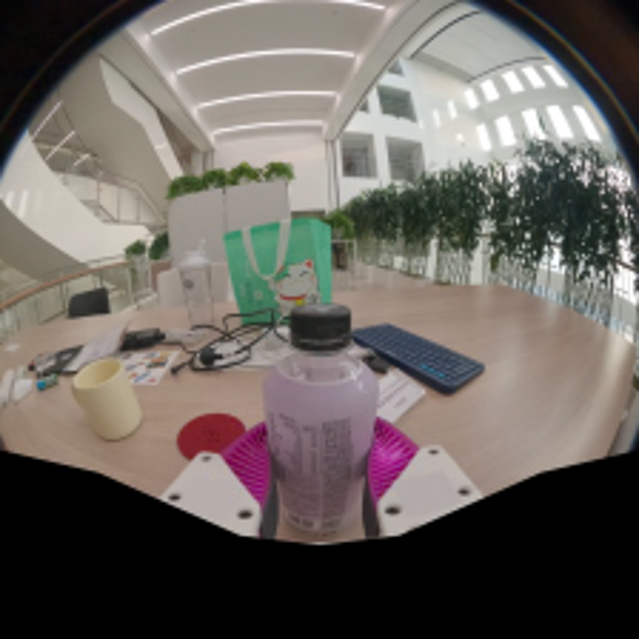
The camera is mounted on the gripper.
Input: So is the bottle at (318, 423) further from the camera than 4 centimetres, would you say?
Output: Yep.
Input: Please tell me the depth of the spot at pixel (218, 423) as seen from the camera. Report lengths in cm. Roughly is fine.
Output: 27 centimetres.
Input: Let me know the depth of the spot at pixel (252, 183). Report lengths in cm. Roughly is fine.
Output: 265 centimetres.
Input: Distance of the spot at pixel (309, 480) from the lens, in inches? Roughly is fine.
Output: 4 inches.
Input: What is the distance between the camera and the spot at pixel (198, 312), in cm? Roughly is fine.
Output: 61 centimetres.
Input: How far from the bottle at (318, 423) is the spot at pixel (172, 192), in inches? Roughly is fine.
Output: 139 inches.
